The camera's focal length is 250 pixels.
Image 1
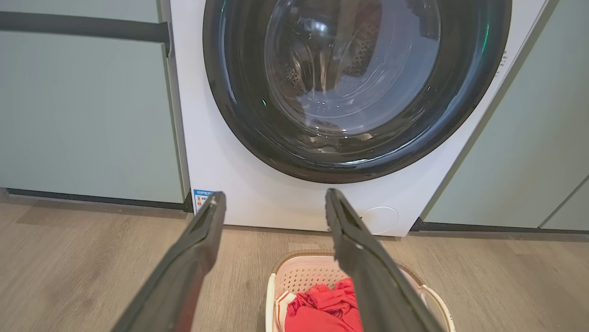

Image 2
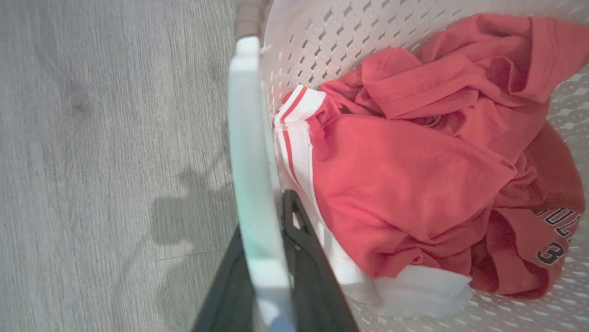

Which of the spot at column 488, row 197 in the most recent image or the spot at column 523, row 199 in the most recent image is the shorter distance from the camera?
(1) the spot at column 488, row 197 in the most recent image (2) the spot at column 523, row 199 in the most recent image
(1)
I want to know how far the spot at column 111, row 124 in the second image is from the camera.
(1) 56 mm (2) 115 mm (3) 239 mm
(3)
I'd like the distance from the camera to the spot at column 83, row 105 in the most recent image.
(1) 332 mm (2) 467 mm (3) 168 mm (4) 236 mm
(4)
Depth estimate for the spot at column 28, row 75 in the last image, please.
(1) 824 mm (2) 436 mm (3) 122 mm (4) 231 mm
(4)
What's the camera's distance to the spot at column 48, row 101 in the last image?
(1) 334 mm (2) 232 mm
(2)
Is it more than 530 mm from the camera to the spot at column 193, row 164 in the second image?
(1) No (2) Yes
(1)
